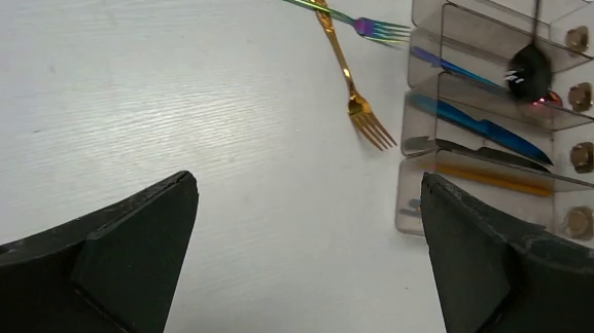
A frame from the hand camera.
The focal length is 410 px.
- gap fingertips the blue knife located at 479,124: 37.3 cm.
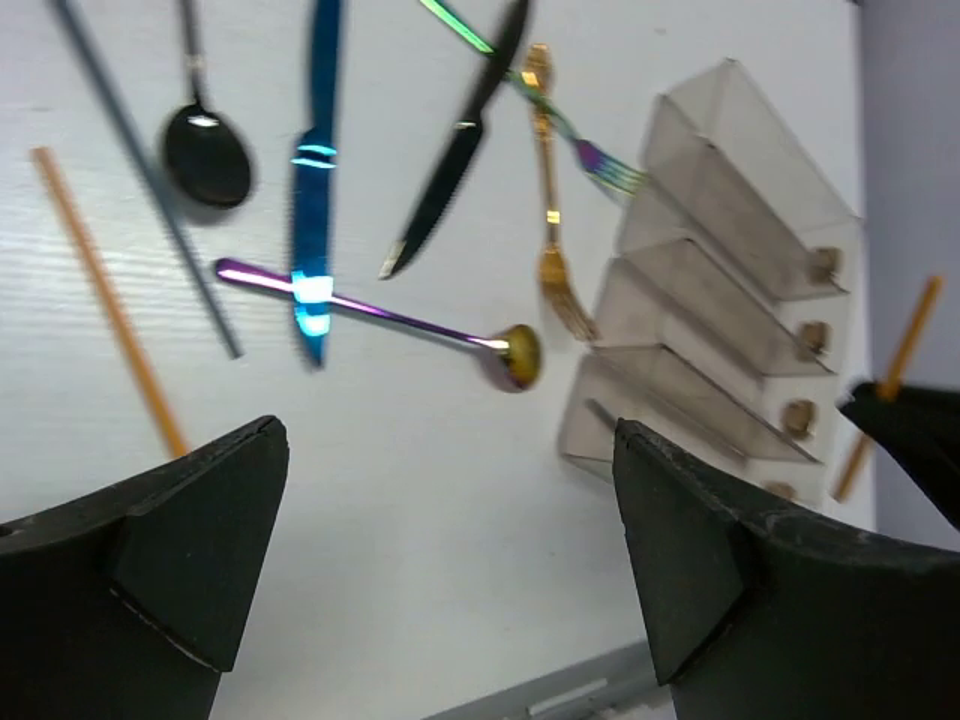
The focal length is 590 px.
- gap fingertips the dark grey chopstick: 19.2 cm.
